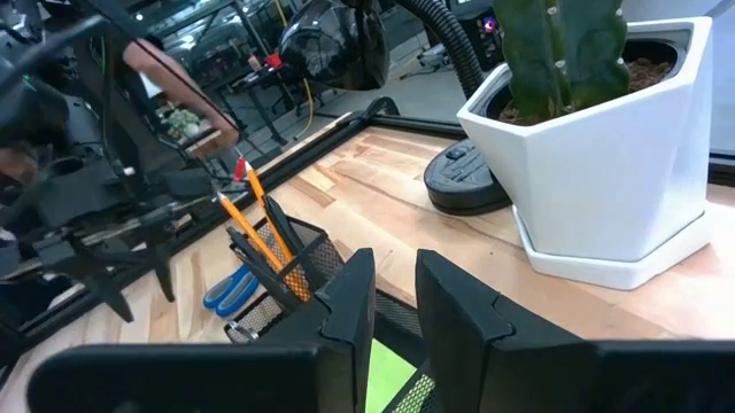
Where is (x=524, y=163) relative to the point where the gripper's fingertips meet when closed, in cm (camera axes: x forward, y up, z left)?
(10.6, 4.2, -8.1)

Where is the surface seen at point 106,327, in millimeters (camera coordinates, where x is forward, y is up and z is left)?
(548, -184, 383)

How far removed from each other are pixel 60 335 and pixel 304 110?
4539 mm

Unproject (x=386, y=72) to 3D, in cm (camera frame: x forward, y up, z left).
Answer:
(41.7, 14.6, -2.4)

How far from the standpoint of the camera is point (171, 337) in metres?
0.449

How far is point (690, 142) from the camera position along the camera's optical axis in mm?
198

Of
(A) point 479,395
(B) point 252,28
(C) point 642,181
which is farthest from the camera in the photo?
(B) point 252,28

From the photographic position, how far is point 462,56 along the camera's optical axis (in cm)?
32.7

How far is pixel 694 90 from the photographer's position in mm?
180

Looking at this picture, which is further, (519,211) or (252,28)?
(252,28)

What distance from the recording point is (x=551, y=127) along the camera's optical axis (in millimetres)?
193

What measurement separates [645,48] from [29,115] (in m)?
0.416

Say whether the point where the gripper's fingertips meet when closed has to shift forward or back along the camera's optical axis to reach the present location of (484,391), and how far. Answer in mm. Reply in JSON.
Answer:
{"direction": "back", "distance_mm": 44}

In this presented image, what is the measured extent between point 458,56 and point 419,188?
0.190 m

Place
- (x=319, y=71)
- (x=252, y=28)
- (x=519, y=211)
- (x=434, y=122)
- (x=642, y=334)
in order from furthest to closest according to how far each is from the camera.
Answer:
1. (x=252, y=28)
2. (x=434, y=122)
3. (x=319, y=71)
4. (x=519, y=211)
5. (x=642, y=334)

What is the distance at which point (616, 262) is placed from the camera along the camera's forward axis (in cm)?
24.3

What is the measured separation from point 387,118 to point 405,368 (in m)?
0.539

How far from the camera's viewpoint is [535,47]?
0.713 ft

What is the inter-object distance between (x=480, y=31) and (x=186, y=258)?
3.438 metres

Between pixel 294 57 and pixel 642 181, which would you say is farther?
pixel 294 57

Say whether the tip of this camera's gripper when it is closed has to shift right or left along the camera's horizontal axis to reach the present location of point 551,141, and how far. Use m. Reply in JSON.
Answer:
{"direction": "right", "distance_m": 0.089}

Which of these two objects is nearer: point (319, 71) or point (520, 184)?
point (520, 184)

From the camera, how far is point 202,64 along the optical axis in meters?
4.247

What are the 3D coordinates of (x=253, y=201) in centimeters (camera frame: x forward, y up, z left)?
(70.9, 0.4, 21.2)

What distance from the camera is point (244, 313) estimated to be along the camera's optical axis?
1.194 feet

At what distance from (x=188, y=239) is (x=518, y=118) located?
609 mm

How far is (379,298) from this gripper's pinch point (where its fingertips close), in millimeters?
191
